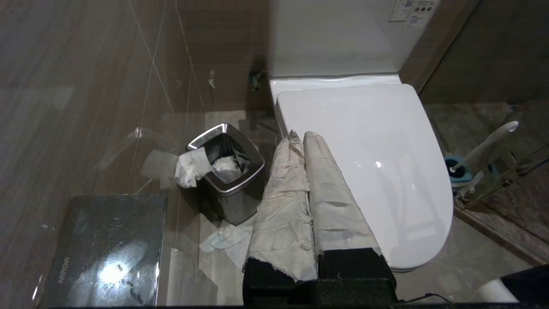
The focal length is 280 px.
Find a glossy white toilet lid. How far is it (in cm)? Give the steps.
Pixel: (370, 121)
Endpoints: (330, 89), (447, 234)
Size in the image = √((447 − 330)² + (234 − 89)²) = 186 px
Physical size ≈ 45.0 cm
Distance = focal length × physical size / size in the image = 280 × 45.0 / 186 = 67.7 cm
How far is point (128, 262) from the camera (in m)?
0.277
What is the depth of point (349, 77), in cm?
82.3
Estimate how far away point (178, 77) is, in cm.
84.1
